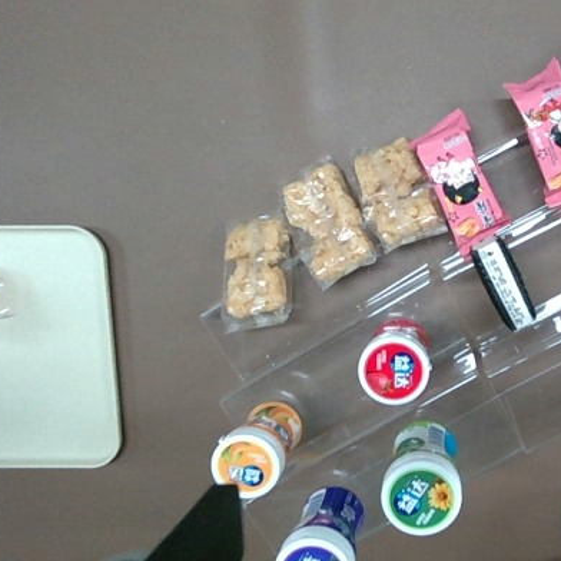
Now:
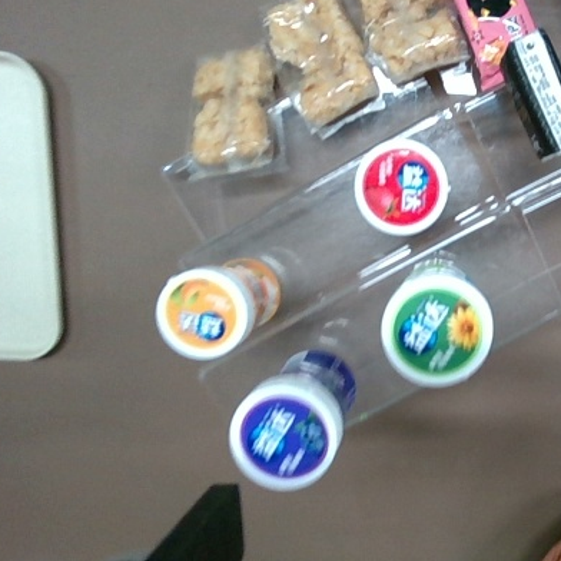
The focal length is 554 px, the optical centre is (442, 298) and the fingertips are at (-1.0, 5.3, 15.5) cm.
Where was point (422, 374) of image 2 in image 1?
[412, 527]
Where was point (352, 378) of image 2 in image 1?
[361, 506]
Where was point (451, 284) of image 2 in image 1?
[430, 466]
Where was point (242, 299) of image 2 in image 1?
[275, 454]
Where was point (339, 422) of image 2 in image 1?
[352, 558]
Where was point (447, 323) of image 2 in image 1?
[428, 494]
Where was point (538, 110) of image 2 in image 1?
[498, 300]
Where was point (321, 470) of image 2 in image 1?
out of view
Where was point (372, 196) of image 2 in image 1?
[372, 378]
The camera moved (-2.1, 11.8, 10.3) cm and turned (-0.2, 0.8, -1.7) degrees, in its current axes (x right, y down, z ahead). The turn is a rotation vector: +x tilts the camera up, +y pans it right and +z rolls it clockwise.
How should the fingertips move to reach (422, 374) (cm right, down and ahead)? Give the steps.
Match in image 1: (412, 527)
Lens distortion: small
Without the rotation = (412, 527) rotated by (0.2, -0.8, 1.7) degrees = (398, 524)
Shift in y = 524 - 374 = 150 px
Pixels from centre = 524 - 298 = 226 px
Depth = (focal length * move down - pixels from centre * move ahead) / shift = (554 * 11.8 - 226 * 10.3) / 150 = (6537.2 - 2327.8) / 150 = 4209.4 / 150 = 28.1 cm
Right of the camera = (x - centre x) * depth / focal length = (422 - 442) * 28.1 / 554 = -1.0 cm
Down from the camera = (y - centre y) * depth / focal length = (374 - 298) * 28.1 / 554 = 3.9 cm
From the fingertips = (right, down, depth) - fingertips = (-1.0, 3.9, 28.1) - (-1.0, 5.3, 15.5) = (0.0, -1.4, 12.6) cm
Between the fingers? no
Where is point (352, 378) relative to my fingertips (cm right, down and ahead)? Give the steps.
Match in image 1: (361, 506)
Lens distortion: small
Without the rotation = (361, 506) rotated by (0.2, -0.8, 1.7) degrees = (347, 502)
Shift in y = 502 - 378 = 124 px
Pixels from centre = 502 - 298 = 204 px
Depth = (focal length * move down - pixels from centre * move ahead) / shift = (554 * 11.8 - 204 * 10.3) / 124 = (6537.2 - 2101.2) / 124 = 4436 / 124 = 35.8 cm
Right of the camera = (x - centre x) * depth / focal length = (352 - 442) * 35.8 / 554 = -5.8 cm
Down from the camera = (y - centre y) * depth / focal length = (378 - 298) * 35.8 / 554 = 5.2 cm
From the fingertips = (right, down, depth) - fingertips = (-5.8, 5.2, 35.8) - (-1.0, 5.3, 15.5) = (-4.8, -0.1, 20.3) cm
Between the fingers? no
